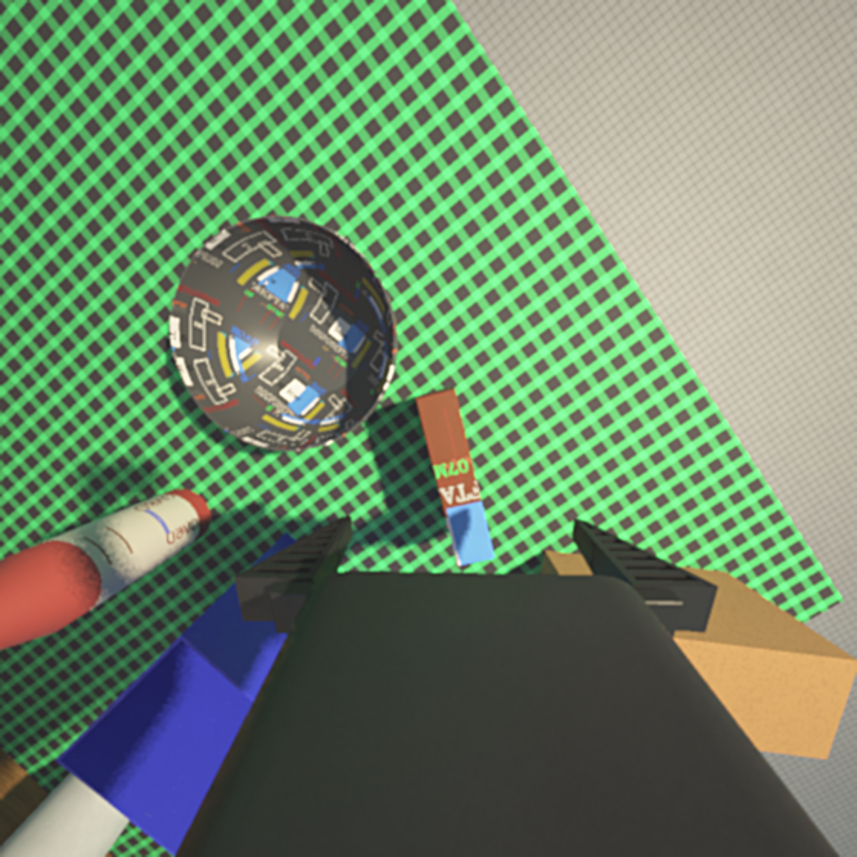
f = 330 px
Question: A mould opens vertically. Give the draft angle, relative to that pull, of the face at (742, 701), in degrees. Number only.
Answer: 90

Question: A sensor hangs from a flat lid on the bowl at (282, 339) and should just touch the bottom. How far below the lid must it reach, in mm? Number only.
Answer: 64

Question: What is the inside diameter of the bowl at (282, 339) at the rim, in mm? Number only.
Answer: 143

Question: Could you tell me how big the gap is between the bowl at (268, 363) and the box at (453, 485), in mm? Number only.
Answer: 20

